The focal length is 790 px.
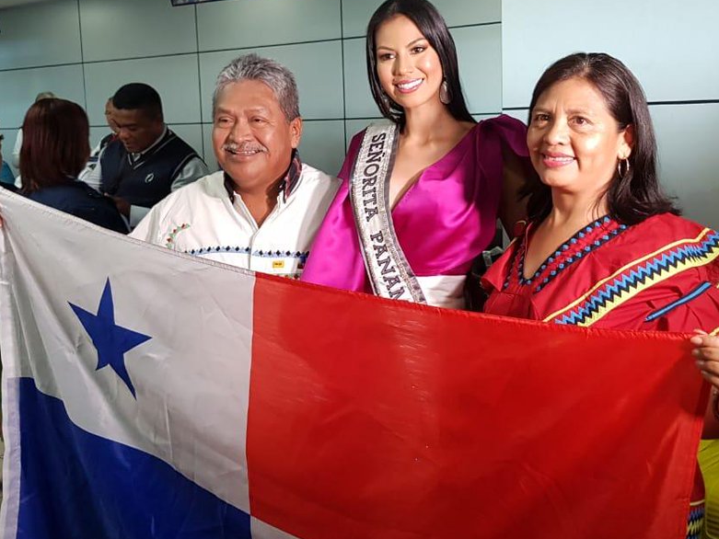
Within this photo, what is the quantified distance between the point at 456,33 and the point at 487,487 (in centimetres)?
572

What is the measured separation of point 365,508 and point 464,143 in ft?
2.91

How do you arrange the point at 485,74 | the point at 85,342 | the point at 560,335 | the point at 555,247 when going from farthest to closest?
the point at 485,74 > the point at 85,342 > the point at 555,247 > the point at 560,335

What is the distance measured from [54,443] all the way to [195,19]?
22.1 ft

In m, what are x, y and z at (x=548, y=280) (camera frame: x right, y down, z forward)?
(0.35, 0.02, 1.46)

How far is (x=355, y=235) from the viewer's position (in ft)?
6.33

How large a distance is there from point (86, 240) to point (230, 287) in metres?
0.50

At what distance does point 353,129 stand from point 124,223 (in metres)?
4.49

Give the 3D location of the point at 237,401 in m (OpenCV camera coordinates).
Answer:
(-0.25, 0.27, 1.65)

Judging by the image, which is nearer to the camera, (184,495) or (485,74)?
(184,495)

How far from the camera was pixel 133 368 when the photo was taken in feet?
6.00

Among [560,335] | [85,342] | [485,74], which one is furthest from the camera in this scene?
[485,74]

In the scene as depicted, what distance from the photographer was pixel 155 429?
179cm

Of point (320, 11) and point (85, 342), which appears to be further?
point (320, 11)

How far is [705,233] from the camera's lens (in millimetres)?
1410

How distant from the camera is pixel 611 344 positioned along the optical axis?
123 cm

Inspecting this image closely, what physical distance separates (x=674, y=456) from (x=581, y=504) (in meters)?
0.17

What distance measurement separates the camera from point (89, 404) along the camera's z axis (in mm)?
1924

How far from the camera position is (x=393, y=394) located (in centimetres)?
144

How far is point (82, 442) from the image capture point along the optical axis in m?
1.93

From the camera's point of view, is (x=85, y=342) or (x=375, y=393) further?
(x=85, y=342)

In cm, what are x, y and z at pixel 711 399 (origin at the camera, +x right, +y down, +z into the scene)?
(56, 21, 126)

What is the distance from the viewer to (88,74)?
29.2 feet
